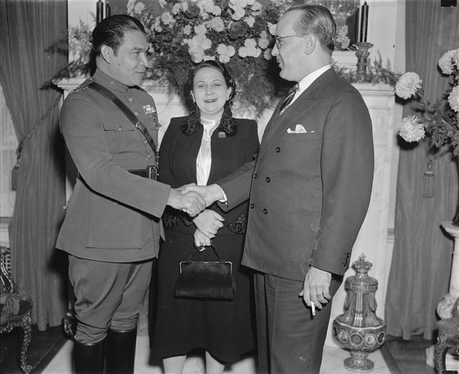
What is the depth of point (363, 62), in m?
3.756
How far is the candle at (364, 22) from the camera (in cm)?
368.8
